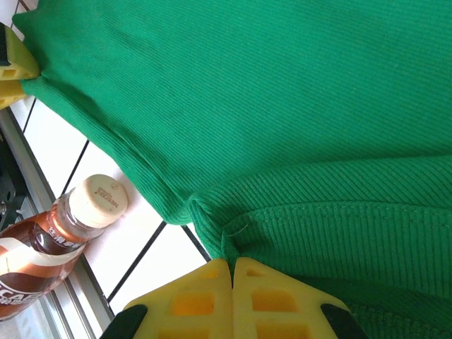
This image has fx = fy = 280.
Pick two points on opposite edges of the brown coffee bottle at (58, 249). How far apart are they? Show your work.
Physical size ≈ 4.6 cm
Endpoints: (35, 216), (71, 268)
Size in the image = √((71 − 35)² + (268 − 216)²) = 63 px
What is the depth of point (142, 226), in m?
0.18
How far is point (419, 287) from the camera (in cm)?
9.0
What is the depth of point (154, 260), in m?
0.18
